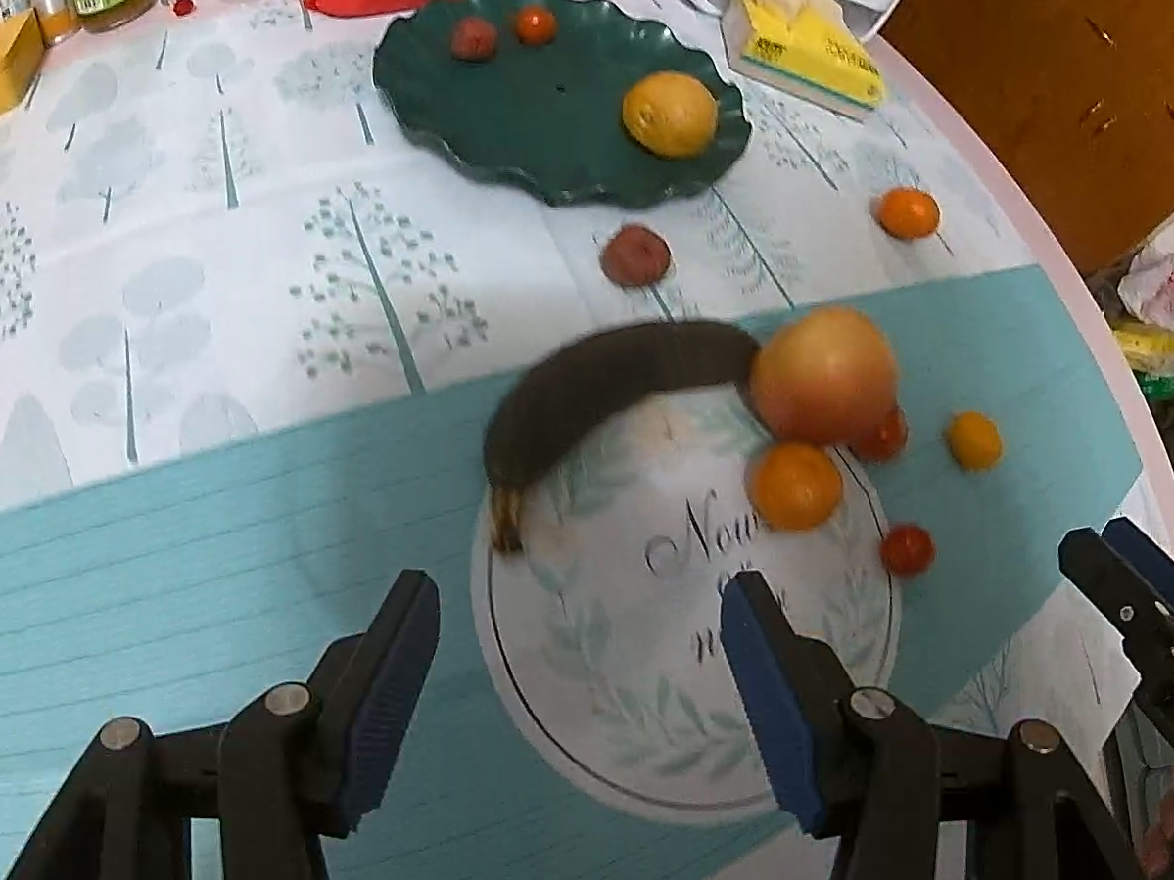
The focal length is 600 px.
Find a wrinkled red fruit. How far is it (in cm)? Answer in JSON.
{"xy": [637, 256], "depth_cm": 27.1}
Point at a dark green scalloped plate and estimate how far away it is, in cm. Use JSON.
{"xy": [535, 115], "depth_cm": 32.6}
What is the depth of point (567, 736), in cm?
20.1
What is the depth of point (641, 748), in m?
0.205
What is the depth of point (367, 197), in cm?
27.9
